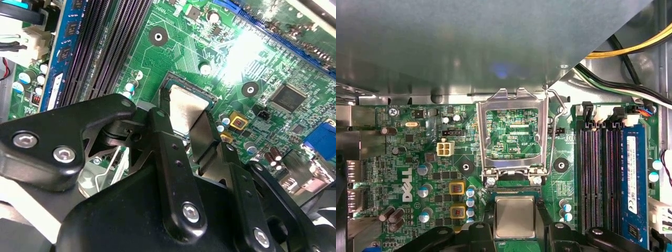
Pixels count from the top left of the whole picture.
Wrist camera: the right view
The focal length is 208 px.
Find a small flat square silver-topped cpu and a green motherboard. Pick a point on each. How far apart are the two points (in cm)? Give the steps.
Small flat square silver-topped cpu: pixel (514, 216), depth ≈ 15.3 cm
Green motherboard: pixel (415, 157), depth ≈ 16.3 cm
Gap in the image plane ≈ 8.9 cm
Depth gap = 16.3 − 15.3 = 1.0 cm
Straight-line distance = √(gap in the image plane² + depth gap²) = √(8.9² + 1.0²) = 9.0 cm
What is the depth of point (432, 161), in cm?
16.1
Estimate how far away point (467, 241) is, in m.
0.094
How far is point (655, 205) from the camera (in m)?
0.148
